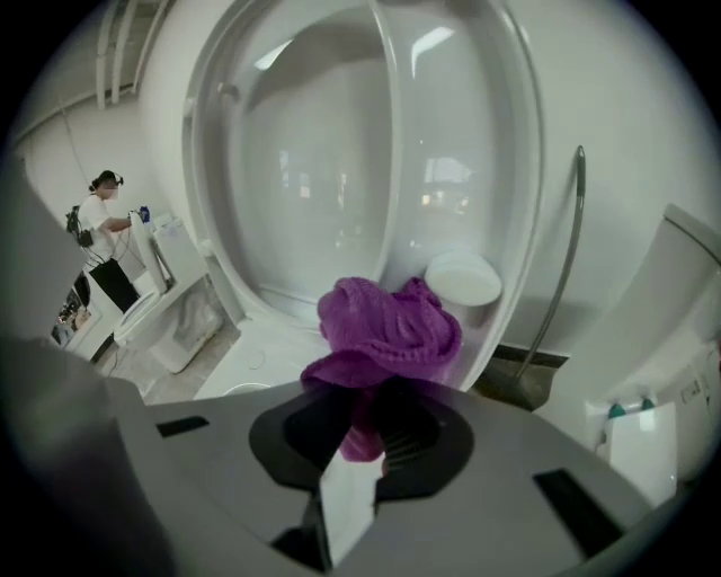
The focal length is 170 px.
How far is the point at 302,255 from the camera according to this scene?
0.708ft

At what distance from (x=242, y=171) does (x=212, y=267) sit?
0.171m

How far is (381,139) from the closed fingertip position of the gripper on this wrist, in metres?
0.173

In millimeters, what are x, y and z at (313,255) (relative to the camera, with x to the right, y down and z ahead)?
(-63, -40, 208)

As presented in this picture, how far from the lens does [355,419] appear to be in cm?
9.5

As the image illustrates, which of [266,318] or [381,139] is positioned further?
[266,318]

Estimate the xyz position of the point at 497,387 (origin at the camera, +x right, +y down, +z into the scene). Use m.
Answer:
(0.551, 0.414, 0.537)

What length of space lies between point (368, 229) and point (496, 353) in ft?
2.713

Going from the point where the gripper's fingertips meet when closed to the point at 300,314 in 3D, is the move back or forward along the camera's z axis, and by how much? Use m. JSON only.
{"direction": "forward", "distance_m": 0.158}

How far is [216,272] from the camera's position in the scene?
24.9 cm

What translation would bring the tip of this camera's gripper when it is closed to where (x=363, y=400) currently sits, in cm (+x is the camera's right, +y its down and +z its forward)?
(0.7, 1.8, -1.2)

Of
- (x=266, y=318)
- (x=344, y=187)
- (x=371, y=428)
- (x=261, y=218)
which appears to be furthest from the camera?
(x=266, y=318)

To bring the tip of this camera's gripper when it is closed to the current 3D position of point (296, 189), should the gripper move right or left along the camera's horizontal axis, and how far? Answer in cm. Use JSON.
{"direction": "left", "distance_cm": 6.9}

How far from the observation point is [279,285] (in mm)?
269

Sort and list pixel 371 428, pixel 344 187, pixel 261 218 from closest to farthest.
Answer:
pixel 371 428 < pixel 344 187 < pixel 261 218

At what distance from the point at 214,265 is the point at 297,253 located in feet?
0.568

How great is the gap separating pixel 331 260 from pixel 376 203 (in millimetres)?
87

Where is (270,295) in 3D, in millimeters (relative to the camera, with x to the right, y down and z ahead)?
(-168, 16, 286)

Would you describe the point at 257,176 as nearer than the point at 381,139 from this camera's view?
No

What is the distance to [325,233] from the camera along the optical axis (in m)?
0.185

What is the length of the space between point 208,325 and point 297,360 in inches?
45.54

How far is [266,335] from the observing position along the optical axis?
0.922 feet

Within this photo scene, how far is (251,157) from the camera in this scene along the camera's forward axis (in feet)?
0.551

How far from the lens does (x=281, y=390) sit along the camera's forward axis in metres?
0.072

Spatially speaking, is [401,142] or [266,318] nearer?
[401,142]

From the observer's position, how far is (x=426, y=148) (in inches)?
3.96

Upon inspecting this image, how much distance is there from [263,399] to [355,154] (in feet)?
0.597
